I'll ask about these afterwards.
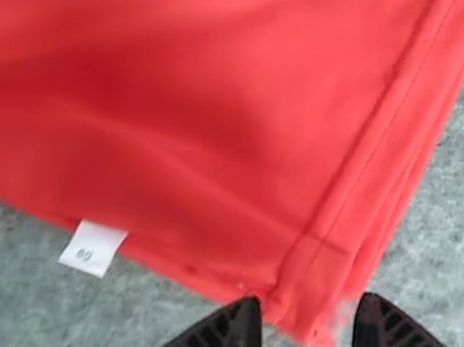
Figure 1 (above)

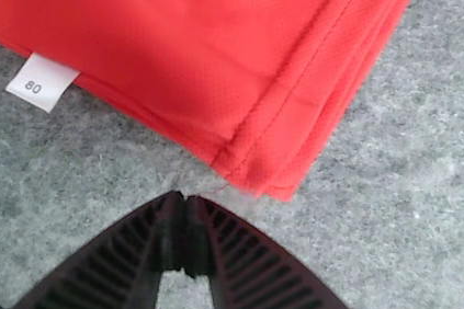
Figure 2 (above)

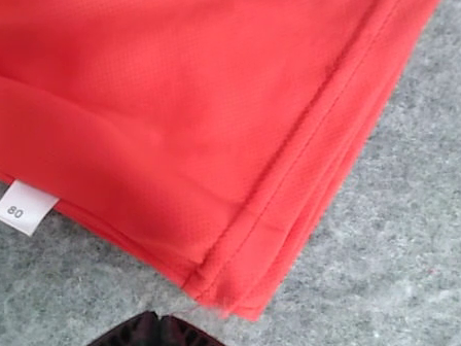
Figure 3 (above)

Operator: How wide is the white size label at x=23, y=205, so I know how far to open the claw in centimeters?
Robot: Maybe 1.6 cm.
